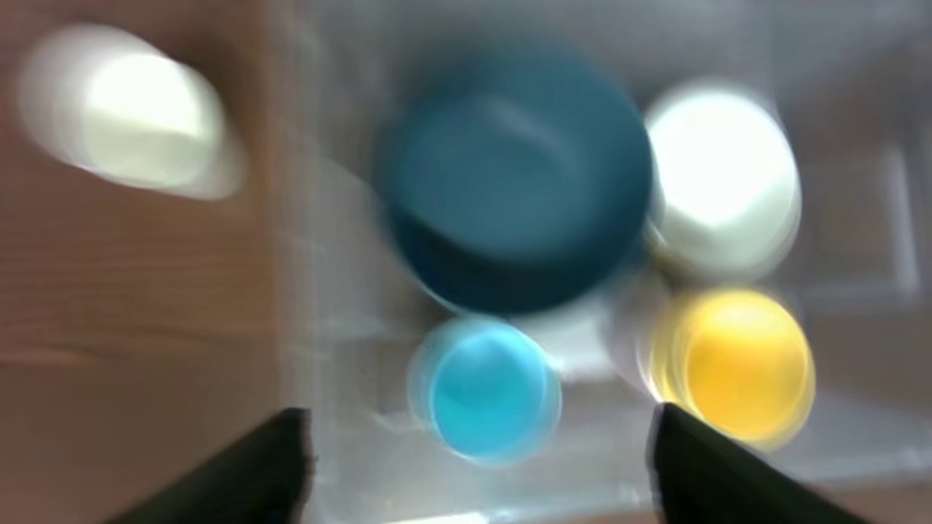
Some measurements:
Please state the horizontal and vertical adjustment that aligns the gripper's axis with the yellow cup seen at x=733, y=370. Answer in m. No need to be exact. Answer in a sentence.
To line the gripper up with the yellow cup seen at x=733, y=370 in its own frame, it should move 0.15m to the right and 0.10m down.

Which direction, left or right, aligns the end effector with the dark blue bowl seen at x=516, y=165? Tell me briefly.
right

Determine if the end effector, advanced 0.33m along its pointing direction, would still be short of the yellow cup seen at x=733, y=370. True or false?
false

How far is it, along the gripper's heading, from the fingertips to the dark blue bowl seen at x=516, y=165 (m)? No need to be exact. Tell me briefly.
About 0.26m.

